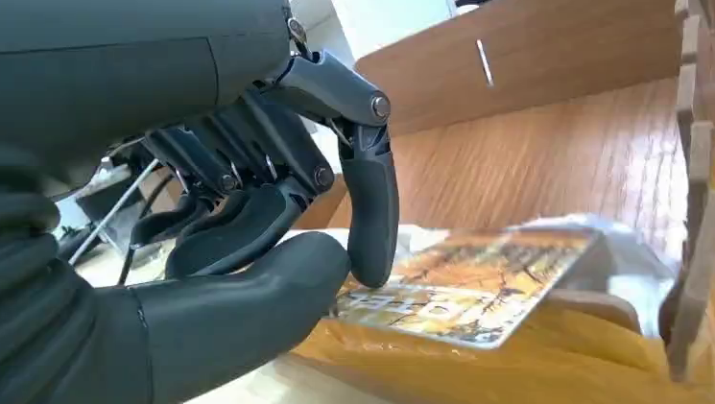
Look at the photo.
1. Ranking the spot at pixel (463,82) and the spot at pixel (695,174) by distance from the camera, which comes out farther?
Depth comparison of the spot at pixel (463,82) and the spot at pixel (695,174): the farther is the spot at pixel (463,82).
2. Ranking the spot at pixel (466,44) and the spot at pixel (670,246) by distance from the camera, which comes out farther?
Depth comparison of the spot at pixel (466,44) and the spot at pixel (670,246): the farther is the spot at pixel (466,44).
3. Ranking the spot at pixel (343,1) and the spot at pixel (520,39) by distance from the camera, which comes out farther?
Depth comparison of the spot at pixel (343,1) and the spot at pixel (520,39): the farther is the spot at pixel (343,1).
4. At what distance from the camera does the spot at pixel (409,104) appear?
From the lens, the spot at pixel (409,104) is about 283 millimetres away.
